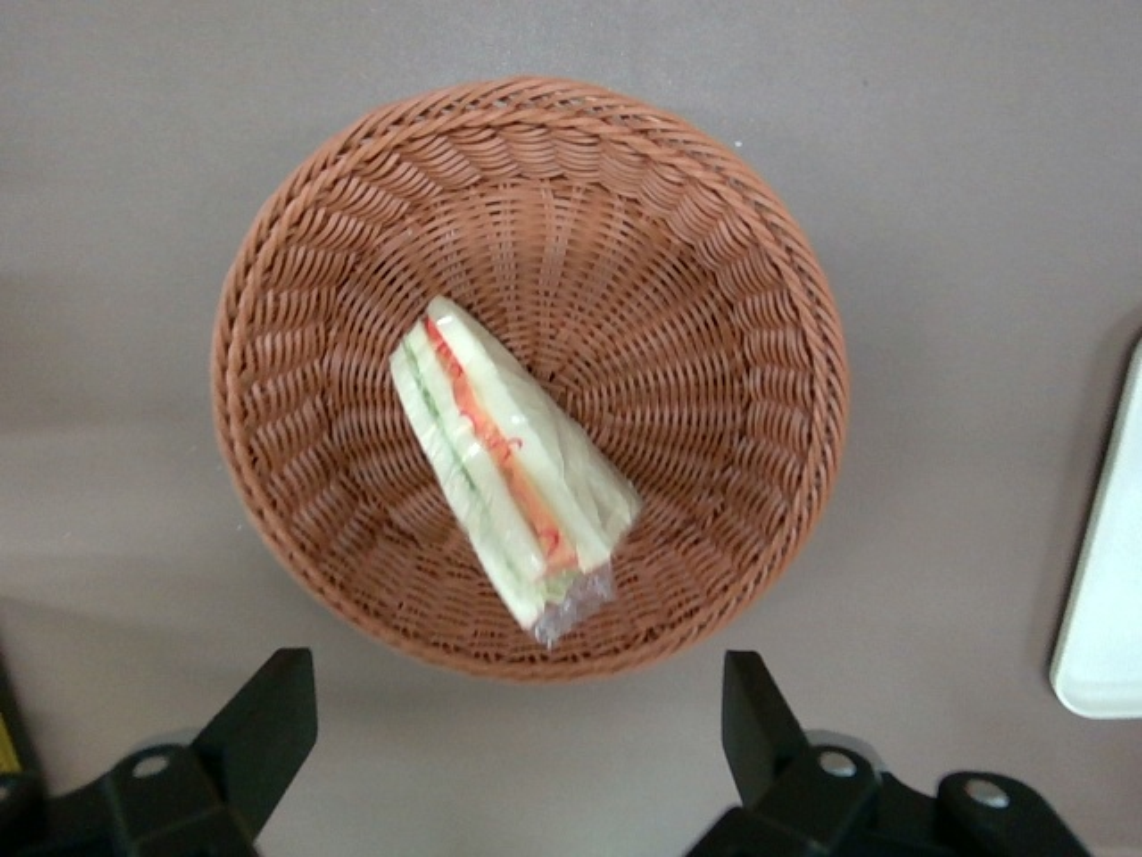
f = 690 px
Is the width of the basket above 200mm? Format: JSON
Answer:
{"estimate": true}
